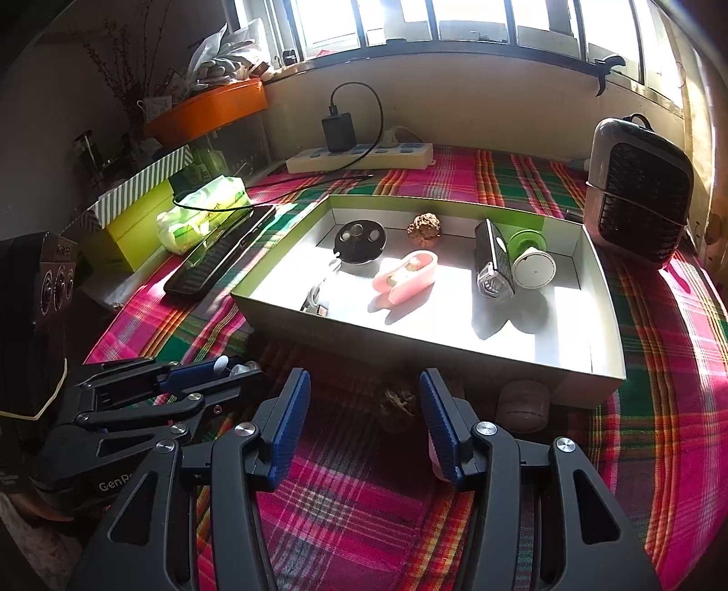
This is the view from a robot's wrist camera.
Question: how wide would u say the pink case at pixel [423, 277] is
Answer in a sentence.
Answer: From the image, the width of the pink case at pixel [423, 277] is estimated at 2.6cm.

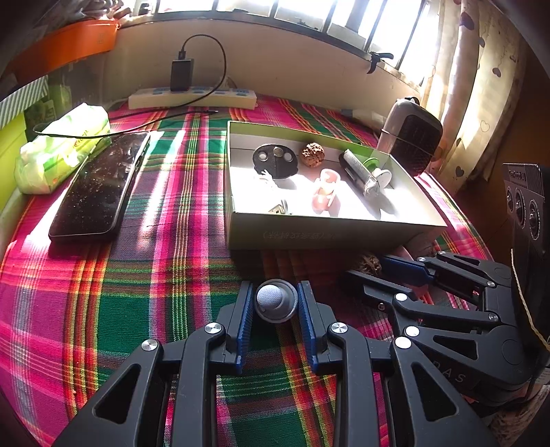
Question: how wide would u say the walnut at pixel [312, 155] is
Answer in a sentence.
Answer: From the image, the width of the walnut at pixel [312, 155] is estimated at 2.6cm.

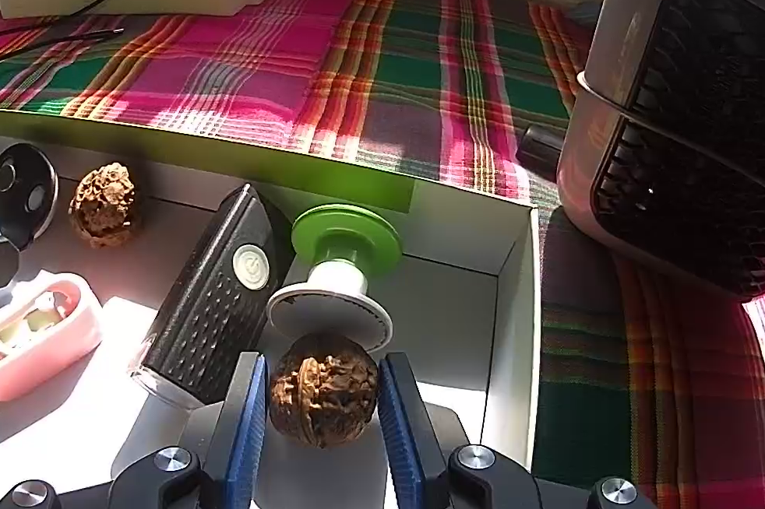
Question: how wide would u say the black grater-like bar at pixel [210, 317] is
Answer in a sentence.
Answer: From the image, the width of the black grater-like bar at pixel [210, 317] is estimated at 2.8cm.

